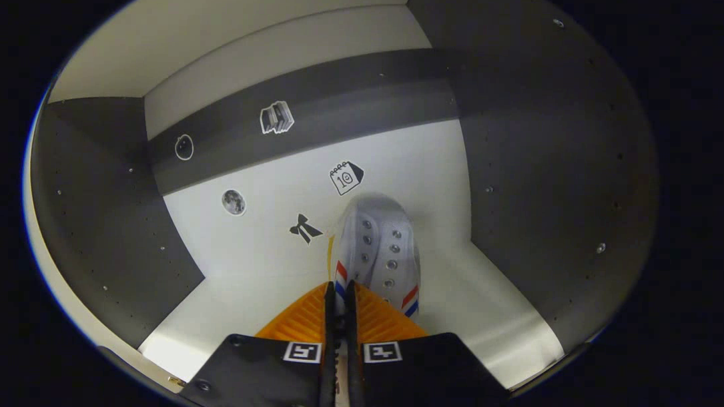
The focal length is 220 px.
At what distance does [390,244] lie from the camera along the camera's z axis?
161 millimetres

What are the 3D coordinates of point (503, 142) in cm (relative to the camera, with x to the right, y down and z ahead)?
(14.5, -6.7, 17.1)

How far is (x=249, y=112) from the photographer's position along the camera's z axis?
0.221m

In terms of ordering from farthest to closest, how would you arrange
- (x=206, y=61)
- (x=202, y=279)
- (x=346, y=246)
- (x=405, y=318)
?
(x=202, y=279) → (x=206, y=61) → (x=346, y=246) → (x=405, y=318)

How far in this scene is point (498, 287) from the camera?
0.626 ft

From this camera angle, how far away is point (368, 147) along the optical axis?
0.244 m

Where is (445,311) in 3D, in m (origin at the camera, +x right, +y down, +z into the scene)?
(0.092, 0.130, 0.187)

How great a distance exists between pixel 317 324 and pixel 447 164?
9.70 inches

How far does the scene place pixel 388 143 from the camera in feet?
0.800

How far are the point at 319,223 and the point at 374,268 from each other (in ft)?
0.441

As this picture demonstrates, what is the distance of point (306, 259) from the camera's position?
28.4 centimetres

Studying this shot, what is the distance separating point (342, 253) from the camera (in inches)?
5.77

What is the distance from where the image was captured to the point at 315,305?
110 millimetres

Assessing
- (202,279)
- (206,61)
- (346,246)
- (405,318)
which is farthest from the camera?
(202,279)

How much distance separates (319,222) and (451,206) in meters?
0.179

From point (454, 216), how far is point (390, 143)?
0.144 m

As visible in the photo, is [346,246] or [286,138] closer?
[346,246]

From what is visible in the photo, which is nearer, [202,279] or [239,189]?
[239,189]

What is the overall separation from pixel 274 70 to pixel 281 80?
22 mm

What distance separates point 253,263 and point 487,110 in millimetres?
385

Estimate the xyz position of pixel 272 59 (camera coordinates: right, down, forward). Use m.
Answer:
(-0.112, -0.215, 0.199)

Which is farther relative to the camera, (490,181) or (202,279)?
(202,279)

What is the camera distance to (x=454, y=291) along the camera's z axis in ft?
0.702
